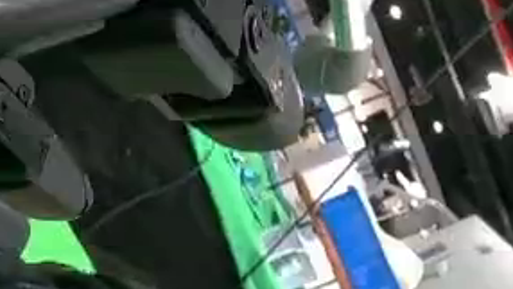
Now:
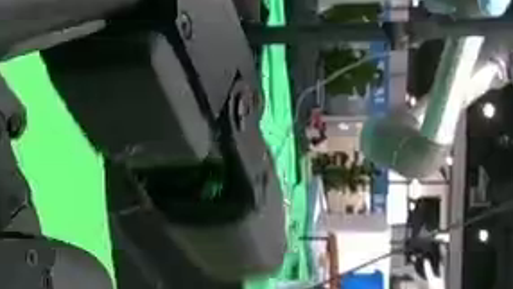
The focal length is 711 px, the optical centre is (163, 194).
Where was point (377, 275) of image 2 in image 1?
[351, 191]
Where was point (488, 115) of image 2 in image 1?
[397, 17]
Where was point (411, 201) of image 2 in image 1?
[362, 124]
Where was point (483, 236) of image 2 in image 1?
[438, 127]
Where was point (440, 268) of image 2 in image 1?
[412, 172]
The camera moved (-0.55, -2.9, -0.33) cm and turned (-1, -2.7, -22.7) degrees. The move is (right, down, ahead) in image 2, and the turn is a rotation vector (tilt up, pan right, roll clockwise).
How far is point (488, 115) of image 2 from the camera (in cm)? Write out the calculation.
Same point in image 1: (397, 17)
Lens distortion: small
With the camera's turn undone = (397, 17) rotated by (1, 2.7, 22.7) degrees = (489, 114)
Parallax in x = 489 − 488 = 1 px, too small to triangulate
Depth by eye ≈ 614.9 cm
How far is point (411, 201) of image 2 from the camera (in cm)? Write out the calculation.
Same point in image 1: (362, 124)
Lens distortion: small
With the camera's turn undone = (362, 124) rotated by (1, 2.7, 22.7) degrees = (412, 201)
Parallax in x = 412 − 411 = 1 px, too small to triangulate
Depth by eye ≈ 648.9 cm
